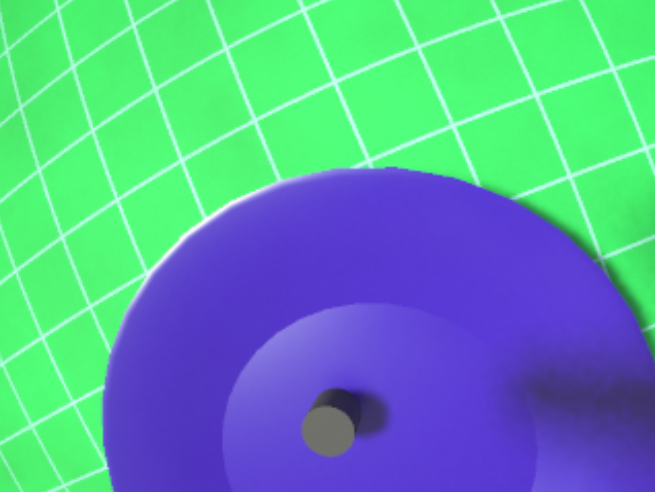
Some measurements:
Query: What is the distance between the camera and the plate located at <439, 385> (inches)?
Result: 7.6 in
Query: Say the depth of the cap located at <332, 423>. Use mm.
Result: 179 mm
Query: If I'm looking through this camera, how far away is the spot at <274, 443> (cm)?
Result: 20.5 cm
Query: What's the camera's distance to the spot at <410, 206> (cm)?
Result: 17.8 cm
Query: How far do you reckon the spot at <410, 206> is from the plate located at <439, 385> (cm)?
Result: 6.7 cm
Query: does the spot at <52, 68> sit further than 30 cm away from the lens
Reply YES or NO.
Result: NO
